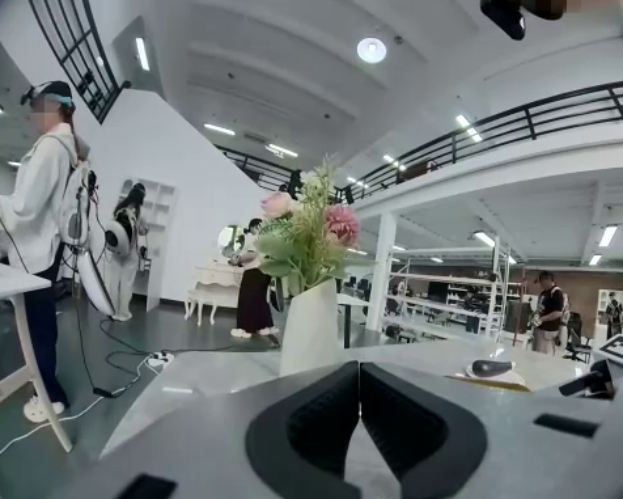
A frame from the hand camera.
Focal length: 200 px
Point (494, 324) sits 1.79 m from the camera.
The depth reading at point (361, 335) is 2.84 m.
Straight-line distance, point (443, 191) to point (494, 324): 2.01 m.
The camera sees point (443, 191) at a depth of 2.39 m.
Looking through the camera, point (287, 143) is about 5.68 m away.
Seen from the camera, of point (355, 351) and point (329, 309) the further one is point (355, 351).
